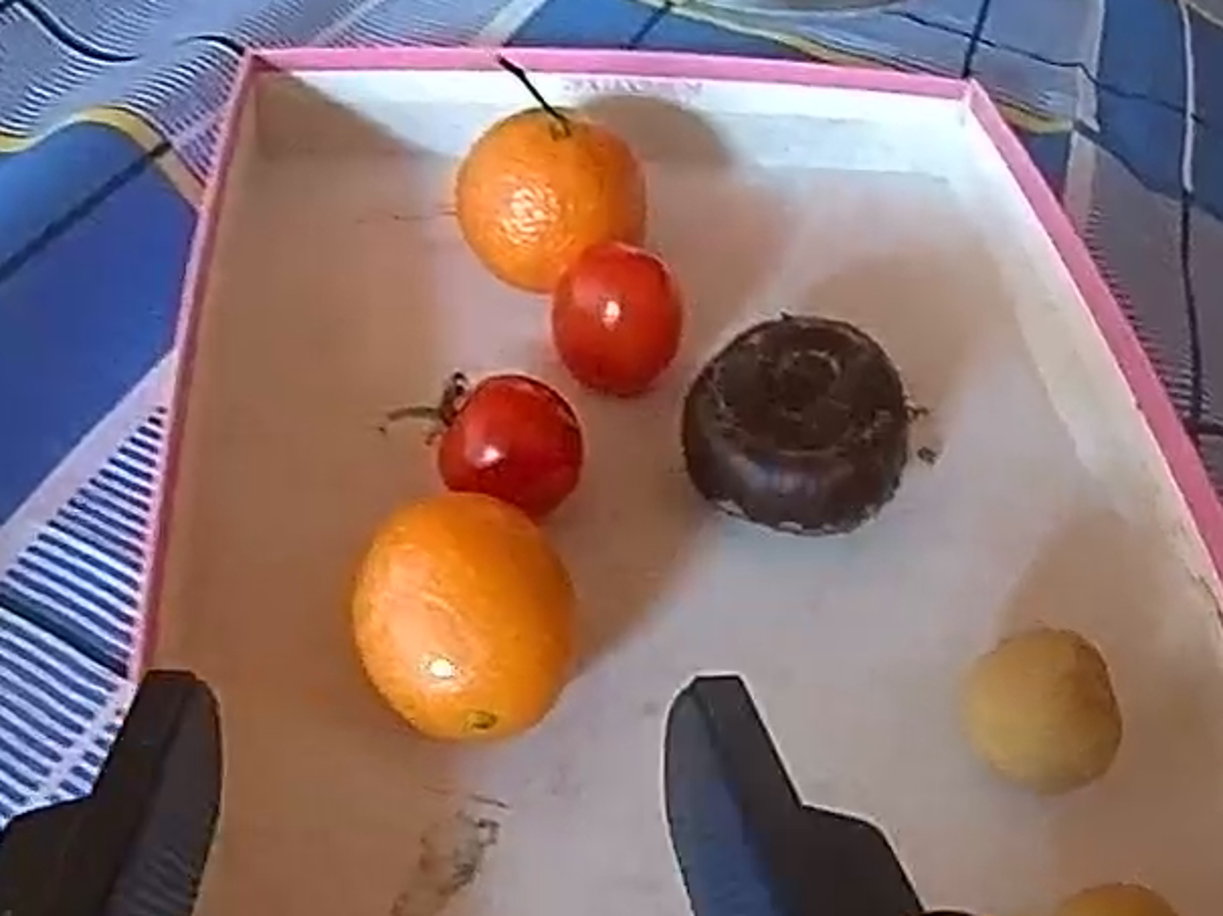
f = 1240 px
Input: Suppose someone rolled the large orange at 463,589 directly at the small yellow fruit at 1036,698. Would it head toward the left or right of the photo?
Output: right
Input: Would the small yellow fruit at 1036,698 have to move rightward in the picture to reach its centre?
Output: no
